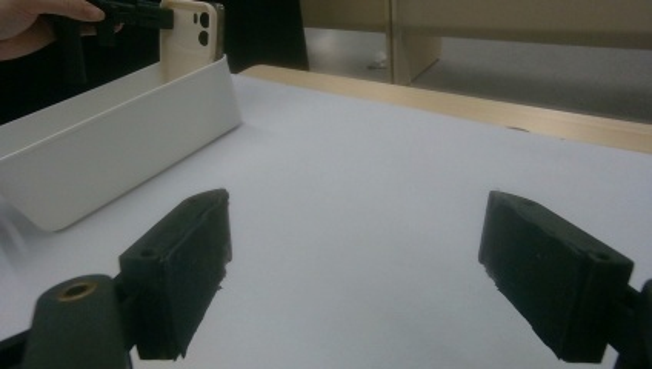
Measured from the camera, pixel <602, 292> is 64 millimeters away.
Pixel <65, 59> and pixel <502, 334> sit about 532 millimeters from each other.
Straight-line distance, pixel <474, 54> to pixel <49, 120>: 2410 millimeters.
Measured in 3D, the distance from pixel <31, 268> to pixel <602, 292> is 421 millimeters.
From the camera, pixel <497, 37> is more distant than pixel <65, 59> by 1111 millimeters.
